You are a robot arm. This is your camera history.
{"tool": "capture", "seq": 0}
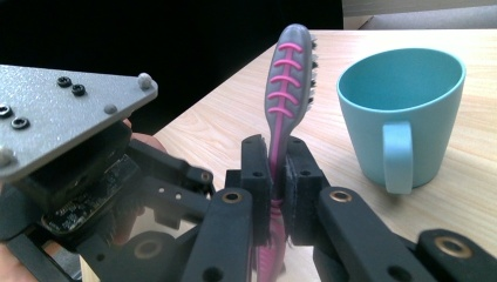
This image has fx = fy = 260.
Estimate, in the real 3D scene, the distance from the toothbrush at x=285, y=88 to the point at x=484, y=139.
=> It comes to 26.4 cm.
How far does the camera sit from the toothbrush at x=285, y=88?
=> 8.3 cm or so.
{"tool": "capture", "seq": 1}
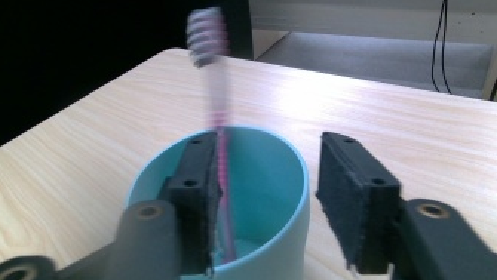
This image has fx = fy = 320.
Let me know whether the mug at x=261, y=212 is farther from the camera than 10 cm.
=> yes
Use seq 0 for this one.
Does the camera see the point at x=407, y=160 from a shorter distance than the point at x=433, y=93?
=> yes
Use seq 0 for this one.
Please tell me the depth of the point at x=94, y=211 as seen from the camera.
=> 12.4 cm, roughly.
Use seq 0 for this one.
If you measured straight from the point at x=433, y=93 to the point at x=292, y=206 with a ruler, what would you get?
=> Around 21.7 cm.
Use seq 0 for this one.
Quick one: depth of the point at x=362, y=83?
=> Approximately 24.3 cm.
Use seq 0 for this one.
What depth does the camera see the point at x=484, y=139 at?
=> Roughly 24.0 cm.
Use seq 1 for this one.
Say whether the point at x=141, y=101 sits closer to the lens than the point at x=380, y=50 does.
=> yes
